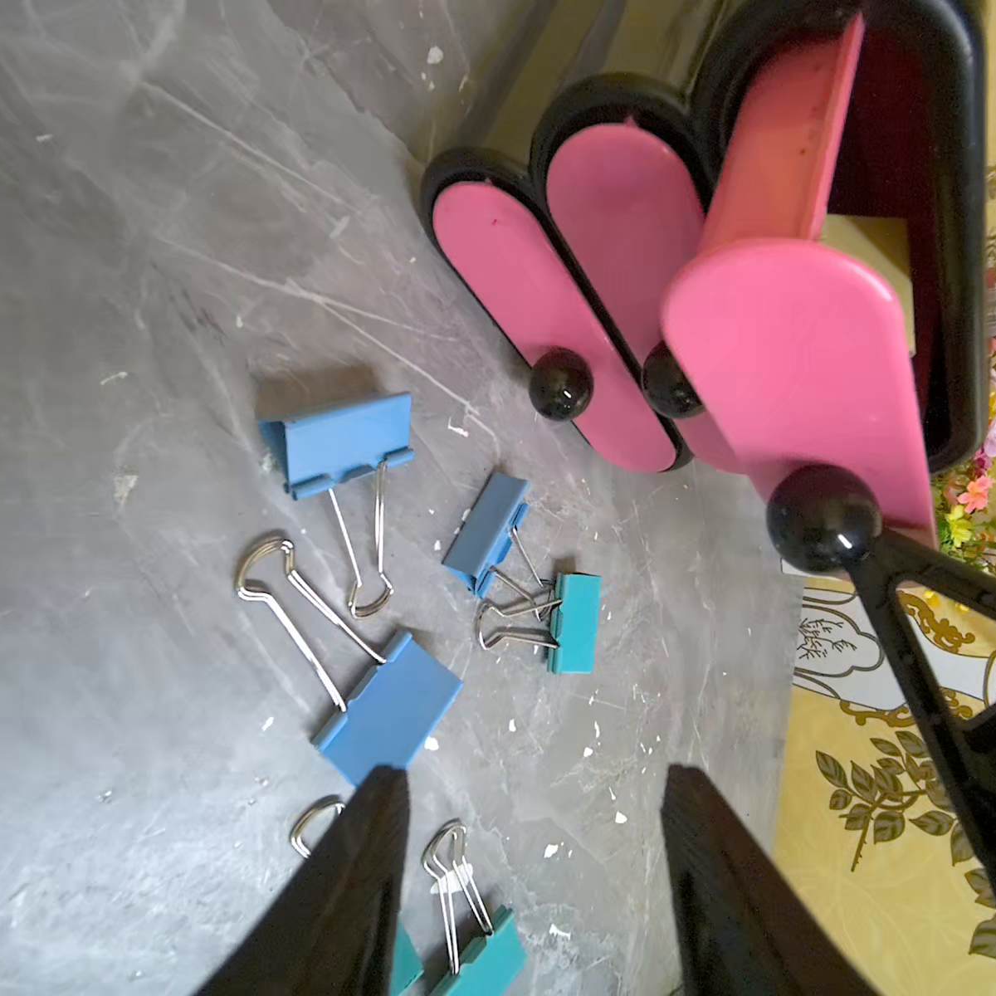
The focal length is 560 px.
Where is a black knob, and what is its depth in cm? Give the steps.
Position in the image: (559, 378)
Edges: (529, 384), (592, 384)
Apparent size = 592 − 529 = 63 px
Real size ≈ 2.8 cm
Depth = focal length × real size ÷ apparent size = 560 × 2.8 ÷ 63 = 24.9 cm
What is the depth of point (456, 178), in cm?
20.6
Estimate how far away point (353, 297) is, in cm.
21.2
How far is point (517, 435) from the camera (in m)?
0.286
